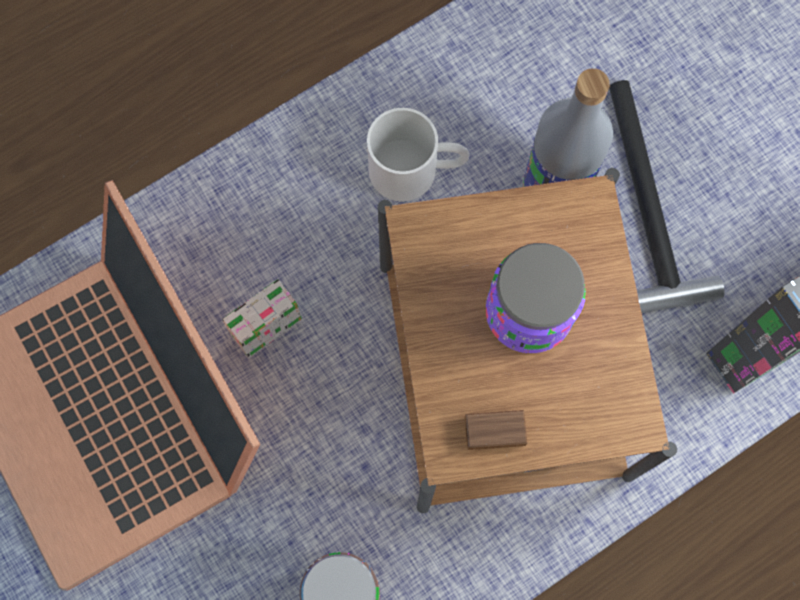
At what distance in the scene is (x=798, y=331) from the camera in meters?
1.120

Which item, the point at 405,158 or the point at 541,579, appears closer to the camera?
the point at 541,579

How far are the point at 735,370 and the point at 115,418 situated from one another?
0.674 m

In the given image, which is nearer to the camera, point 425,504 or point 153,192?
point 425,504

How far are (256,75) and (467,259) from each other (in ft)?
4.624

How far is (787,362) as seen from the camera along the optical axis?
1369 mm

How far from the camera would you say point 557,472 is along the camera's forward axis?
4.364ft

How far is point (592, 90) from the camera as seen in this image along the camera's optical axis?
112.6 cm

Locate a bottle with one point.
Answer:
[572, 134]

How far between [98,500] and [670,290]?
2.186 feet

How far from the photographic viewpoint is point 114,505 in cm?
131.2

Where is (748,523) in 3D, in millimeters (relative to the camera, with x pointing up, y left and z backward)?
(-411, -642, -2253)

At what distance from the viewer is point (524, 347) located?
3.712 ft

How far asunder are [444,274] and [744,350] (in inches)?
13.11

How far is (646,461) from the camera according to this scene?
1205 millimetres

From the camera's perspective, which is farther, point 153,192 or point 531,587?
point 153,192

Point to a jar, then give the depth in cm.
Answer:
[535,297], 107.0 cm

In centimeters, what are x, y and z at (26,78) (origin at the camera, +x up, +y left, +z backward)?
(44.8, 75.6, -247.6)

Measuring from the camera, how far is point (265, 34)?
250.3 centimetres
